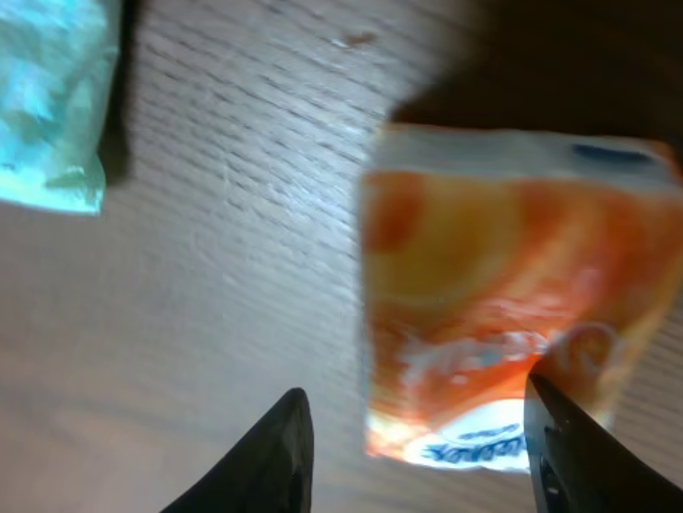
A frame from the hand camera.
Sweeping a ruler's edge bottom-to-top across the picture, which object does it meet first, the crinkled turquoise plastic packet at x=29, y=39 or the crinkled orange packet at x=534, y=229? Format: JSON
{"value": "the crinkled orange packet"}
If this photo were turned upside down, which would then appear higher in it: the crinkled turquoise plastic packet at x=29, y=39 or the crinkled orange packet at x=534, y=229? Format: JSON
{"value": "the crinkled orange packet"}
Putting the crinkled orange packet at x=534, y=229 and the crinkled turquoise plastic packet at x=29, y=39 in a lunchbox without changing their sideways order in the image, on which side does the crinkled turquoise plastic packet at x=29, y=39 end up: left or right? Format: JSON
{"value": "left"}
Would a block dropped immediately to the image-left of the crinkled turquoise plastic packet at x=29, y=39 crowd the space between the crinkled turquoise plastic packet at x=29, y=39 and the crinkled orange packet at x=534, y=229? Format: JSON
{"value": "no"}
